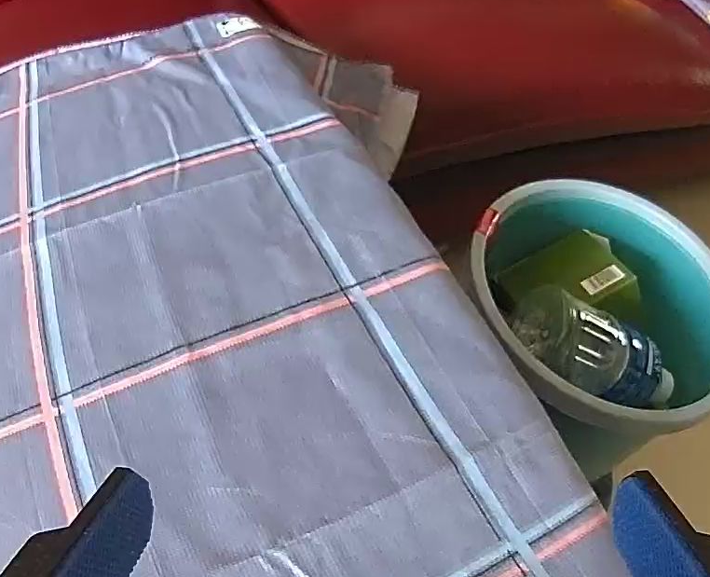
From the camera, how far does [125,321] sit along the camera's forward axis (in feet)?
0.946

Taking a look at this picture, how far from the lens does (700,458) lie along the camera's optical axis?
76.1 centimetres

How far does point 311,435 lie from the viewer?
0.254 m

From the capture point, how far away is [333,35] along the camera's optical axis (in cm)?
64.6

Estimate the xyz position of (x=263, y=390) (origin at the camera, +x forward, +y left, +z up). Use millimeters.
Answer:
(267, 44, -48)

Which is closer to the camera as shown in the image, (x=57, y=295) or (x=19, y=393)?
(x=19, y=393)

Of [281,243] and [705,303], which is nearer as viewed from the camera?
[281,243]

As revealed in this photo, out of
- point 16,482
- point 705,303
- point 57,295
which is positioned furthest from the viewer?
point 705,303

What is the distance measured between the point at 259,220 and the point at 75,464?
176 mm

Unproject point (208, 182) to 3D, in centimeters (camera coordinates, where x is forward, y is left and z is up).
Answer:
(36.2, 9.6, 7.0)

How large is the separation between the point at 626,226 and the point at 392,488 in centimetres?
36.0

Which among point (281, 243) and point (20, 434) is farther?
point (281, 243)

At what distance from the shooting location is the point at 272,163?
14.78 inches

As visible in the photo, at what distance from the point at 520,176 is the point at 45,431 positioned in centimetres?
69.8

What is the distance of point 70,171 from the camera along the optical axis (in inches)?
14.47

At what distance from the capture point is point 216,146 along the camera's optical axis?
38.7 centimetres

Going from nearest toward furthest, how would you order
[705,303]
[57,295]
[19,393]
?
[19,393]
[57,295]
[705,303]

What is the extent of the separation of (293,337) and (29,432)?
144mm

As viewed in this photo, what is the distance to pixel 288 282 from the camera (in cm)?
31.0

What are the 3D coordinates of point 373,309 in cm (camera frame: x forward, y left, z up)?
(30.2, -0.9, -1.1)

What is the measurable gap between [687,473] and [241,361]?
30.59 inches

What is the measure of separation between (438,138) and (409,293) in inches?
14.42

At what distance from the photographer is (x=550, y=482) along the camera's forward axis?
9.57 inches
